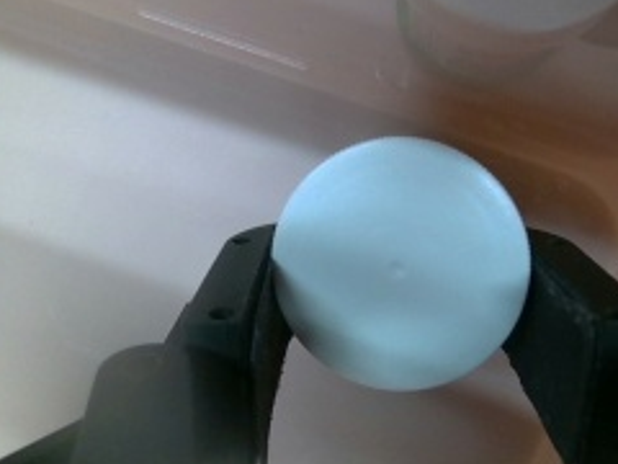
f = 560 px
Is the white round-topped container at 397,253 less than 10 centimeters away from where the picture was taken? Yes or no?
Yes
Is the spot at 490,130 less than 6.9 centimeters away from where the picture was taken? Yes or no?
No
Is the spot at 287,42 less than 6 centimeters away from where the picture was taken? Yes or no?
No
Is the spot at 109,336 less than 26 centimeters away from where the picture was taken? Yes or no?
Yes
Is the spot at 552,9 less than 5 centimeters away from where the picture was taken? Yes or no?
No
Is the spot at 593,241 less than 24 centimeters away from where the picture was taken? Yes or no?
Yes
